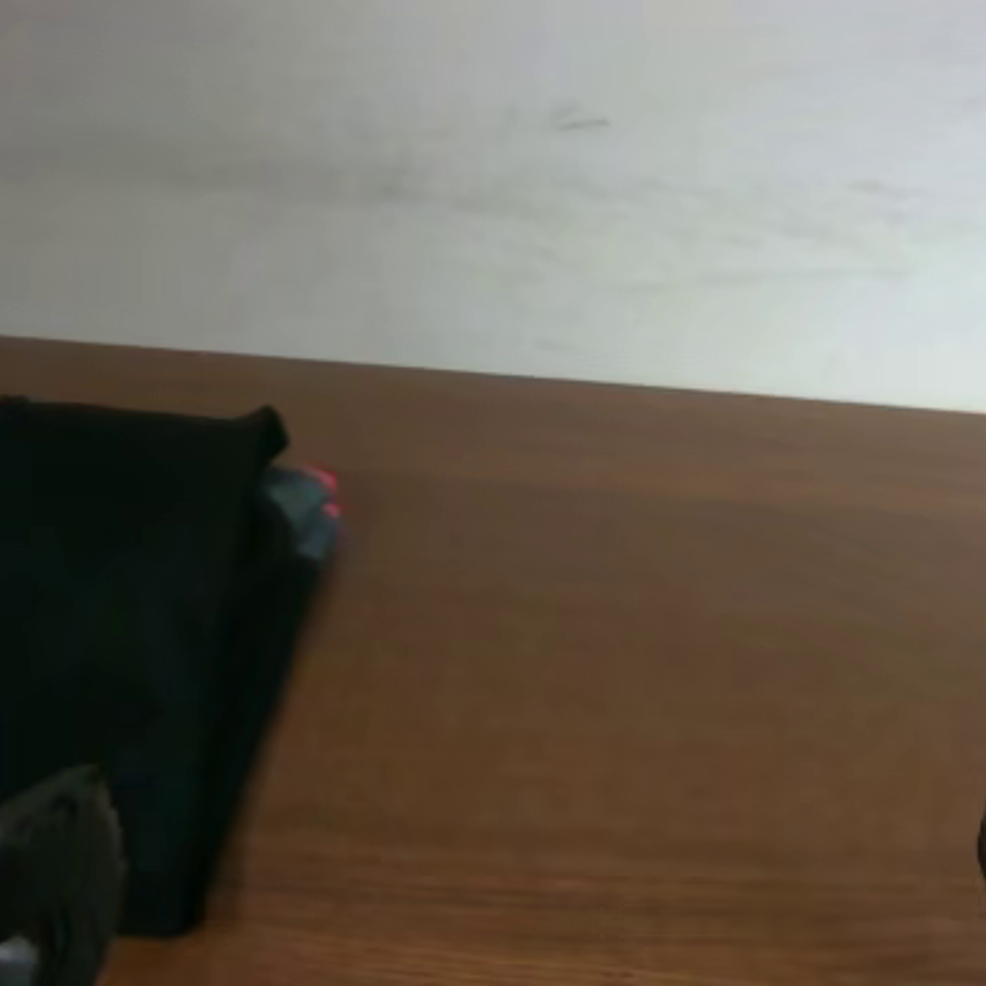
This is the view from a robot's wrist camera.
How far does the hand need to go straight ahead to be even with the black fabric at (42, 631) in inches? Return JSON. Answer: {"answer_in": 7.5}
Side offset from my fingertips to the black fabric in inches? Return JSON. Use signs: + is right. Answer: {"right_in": -7.3}
